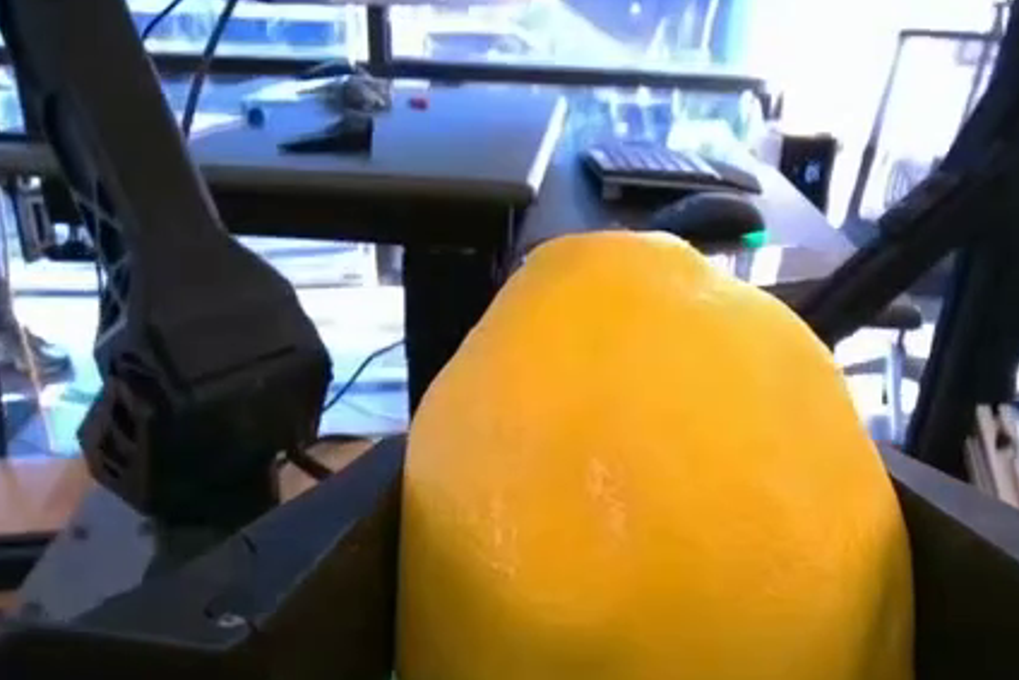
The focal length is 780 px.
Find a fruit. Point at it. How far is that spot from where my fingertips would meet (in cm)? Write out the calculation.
Where the fingertips would meet: pixel (643, 478), depth ≈ 11.0 cm
Fruit: pixel (657, 563), depth ≈ 7.1 cm
Forward = object depth - fingertip depth = 7.1 - 11.0 = -3.9 cm
Right of the fingertips ≈ -0.2 cm
Down from the fingertips ≈ 0.1 cm
Distance = √(forward² + right² + down²) = √((-3.9)² + (-0.2)² + 0.1²) = 3.9 cm
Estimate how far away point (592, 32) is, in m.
3.089
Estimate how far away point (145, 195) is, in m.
0.293
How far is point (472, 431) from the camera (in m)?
0.082
